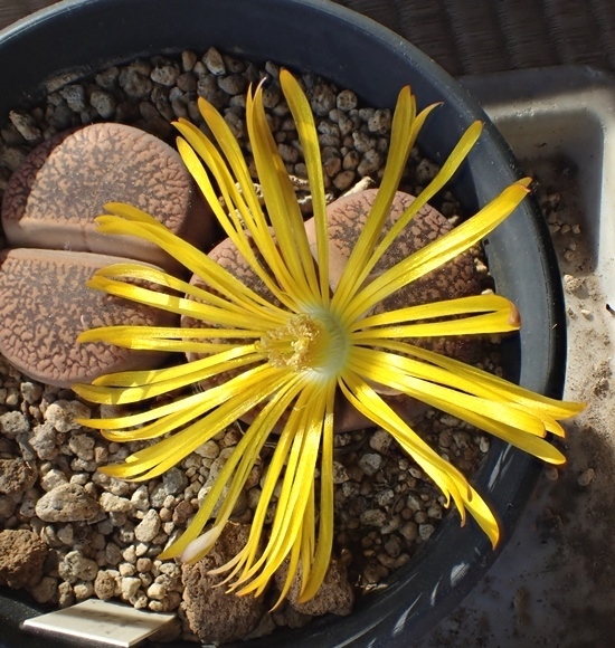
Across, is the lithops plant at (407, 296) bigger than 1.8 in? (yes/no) no
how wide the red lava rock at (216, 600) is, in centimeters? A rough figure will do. roughly 1 cm
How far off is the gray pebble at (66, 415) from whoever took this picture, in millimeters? Roughly 150 mm from the viewpoint.
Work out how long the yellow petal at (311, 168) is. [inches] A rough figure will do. around 1 in
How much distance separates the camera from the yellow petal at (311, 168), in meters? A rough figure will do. 0.13 m from the camera.
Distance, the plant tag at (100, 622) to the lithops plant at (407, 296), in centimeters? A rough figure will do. They're about 5 cm apart.
